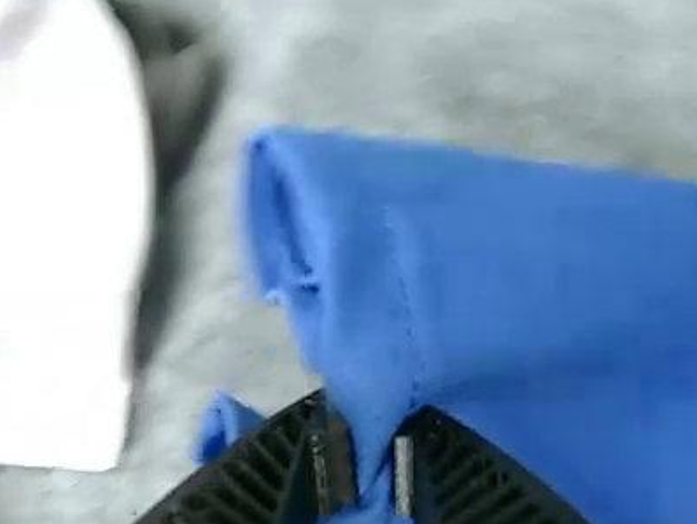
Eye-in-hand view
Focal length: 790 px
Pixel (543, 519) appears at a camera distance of 9.6 cm.
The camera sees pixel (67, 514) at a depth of 21.4 cm.
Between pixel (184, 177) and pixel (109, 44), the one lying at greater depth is pixel (184, 177).
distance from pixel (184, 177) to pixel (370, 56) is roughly 5.5 cm
